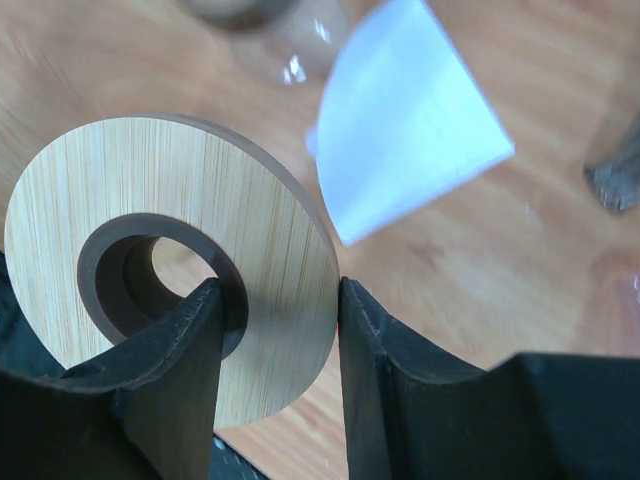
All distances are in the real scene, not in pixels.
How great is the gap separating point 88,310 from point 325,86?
0.205 m

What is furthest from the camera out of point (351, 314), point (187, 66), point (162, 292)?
point (187, 66)

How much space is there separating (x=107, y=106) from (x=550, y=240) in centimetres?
32.0

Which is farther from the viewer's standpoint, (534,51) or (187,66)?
(187,66)

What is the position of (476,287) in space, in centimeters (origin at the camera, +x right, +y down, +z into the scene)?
(9.6, 2.9, 27.6)

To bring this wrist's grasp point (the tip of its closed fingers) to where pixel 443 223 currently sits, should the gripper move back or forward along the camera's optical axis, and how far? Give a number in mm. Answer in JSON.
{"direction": "forward", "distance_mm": 128}

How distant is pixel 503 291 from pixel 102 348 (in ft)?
0.747

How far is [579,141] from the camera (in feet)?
0.846

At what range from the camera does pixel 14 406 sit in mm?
38

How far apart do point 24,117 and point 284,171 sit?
316 millimetres

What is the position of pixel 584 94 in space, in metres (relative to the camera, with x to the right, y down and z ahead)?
(0.149, -0.082, 0.255)

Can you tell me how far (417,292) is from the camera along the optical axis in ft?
0.929

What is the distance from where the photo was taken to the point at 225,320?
0.466 feet

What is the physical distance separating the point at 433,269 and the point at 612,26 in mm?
166

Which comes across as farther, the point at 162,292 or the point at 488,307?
the point at 488,307

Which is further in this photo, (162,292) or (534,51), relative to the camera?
(534,51)

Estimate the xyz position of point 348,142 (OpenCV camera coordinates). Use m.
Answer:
(0.018, -0.063, 0.279)

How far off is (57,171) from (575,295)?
0.276 meters

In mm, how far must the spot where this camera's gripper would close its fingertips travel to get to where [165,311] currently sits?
44

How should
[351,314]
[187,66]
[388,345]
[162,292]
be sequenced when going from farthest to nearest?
1. [187,66]
2. [162,292]
3. [351,314]
4. [388,345]

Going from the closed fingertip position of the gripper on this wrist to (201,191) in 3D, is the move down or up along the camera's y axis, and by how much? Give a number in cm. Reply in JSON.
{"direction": "up", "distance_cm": 3.1}

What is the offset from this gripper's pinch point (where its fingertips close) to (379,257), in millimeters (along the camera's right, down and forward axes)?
(58, -6, 138)

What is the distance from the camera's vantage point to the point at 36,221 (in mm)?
134

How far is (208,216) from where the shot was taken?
0.127m

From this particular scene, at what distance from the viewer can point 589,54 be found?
25.3cm

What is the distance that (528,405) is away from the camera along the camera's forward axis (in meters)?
0.039

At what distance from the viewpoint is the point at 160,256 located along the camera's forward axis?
316 mm
